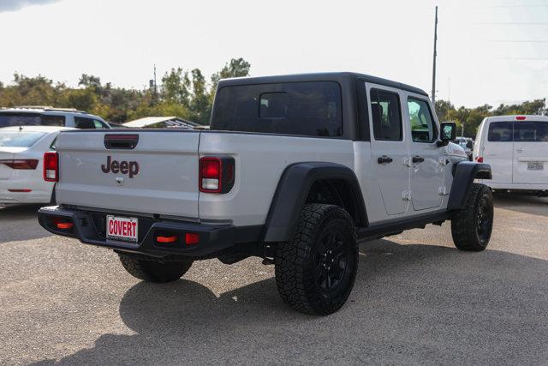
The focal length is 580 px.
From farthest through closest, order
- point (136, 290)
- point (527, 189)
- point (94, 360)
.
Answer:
point (527, 189) > point (136, 290) > point (94, 360)

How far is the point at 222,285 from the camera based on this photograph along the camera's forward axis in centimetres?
536

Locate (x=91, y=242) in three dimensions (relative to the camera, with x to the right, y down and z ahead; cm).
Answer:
(-132, 43, 420)

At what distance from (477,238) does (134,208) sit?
4.48m

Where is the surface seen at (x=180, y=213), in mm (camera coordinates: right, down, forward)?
(-622, 205, 3842)

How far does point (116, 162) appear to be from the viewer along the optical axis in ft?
13.7

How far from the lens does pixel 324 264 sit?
445cm

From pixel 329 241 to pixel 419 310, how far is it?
94cm

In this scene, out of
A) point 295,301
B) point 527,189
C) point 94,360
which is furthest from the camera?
point 527,189

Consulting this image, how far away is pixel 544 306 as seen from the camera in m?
4.78

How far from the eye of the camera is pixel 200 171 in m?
3.74

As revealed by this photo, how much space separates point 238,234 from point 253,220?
16cm

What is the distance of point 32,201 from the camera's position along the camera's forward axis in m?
8.88

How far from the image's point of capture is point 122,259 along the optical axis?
5125mm

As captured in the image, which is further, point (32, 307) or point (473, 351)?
point (32, 307)

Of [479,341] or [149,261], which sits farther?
[149,261]

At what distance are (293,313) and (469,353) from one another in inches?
54.6

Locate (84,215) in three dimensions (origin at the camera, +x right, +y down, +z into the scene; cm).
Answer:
(-141, 24, 432)

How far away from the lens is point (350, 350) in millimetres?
3758

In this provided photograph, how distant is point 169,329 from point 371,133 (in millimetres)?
2399

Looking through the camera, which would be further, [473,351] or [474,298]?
[474,298]

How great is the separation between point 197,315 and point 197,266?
1.65 metres

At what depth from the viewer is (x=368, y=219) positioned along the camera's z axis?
16.7 ft
